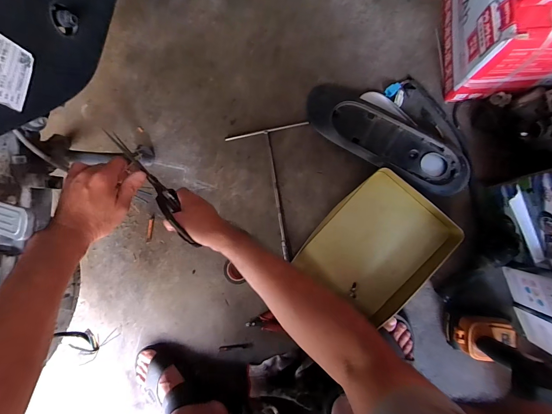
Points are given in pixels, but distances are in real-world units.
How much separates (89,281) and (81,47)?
1.759 ft

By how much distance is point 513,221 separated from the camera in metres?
0.508

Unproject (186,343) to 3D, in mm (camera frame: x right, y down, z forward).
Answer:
(-209, 321, 673)

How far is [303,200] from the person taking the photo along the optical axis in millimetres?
632

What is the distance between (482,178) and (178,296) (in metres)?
0.730

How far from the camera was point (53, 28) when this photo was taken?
42.0 centimetres

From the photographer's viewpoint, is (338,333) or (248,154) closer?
(338,333)

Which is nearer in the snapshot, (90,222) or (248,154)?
(90,222)

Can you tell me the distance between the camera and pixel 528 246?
503mm

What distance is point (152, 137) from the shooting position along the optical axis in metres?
0.703

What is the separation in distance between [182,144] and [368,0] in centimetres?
54.8

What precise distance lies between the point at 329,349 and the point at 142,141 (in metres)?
0.630

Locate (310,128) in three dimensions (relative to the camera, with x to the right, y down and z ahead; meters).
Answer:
(0.079, -0.178, 0.632)

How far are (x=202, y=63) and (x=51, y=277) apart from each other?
1.848 ft

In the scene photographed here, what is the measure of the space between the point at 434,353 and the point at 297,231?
1.267ft

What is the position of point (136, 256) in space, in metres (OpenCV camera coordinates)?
(-0.342, 0.122, 0.702)

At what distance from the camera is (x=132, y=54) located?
0.716 m

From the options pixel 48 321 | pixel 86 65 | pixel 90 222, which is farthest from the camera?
pixel 86 65

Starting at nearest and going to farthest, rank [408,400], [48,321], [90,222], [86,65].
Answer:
[408,400], [48,321], [90,222], [86,65]

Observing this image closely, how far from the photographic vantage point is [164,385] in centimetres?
61.3

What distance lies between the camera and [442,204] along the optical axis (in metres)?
0.577

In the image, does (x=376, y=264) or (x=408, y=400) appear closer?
(x=408, y=400)

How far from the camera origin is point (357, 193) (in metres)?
0.642
